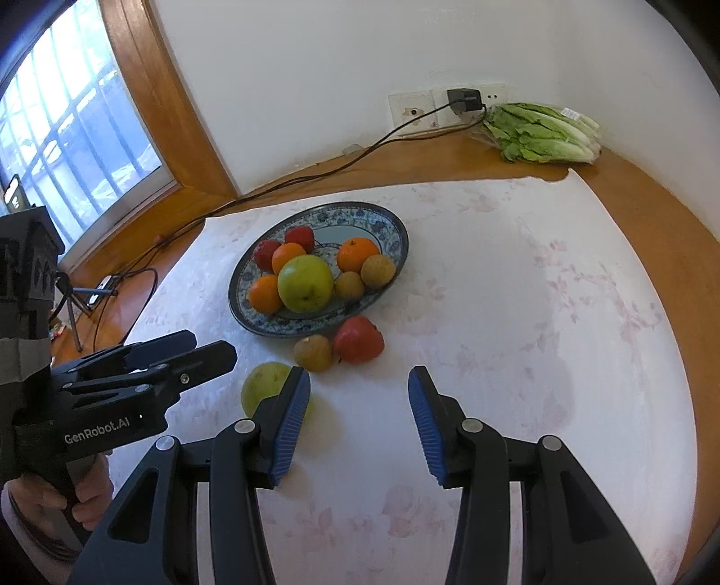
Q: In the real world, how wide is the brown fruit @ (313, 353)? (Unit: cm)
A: 2.8 centimetres, roughly.
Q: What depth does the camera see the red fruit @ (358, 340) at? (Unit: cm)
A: Roughly 17.2 centimetres from the viewpoint.
